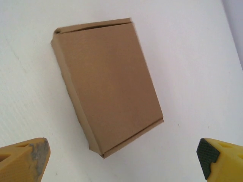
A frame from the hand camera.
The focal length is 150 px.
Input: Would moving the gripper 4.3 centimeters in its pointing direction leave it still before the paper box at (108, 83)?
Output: Yes.
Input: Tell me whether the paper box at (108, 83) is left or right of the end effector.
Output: Easy: left.
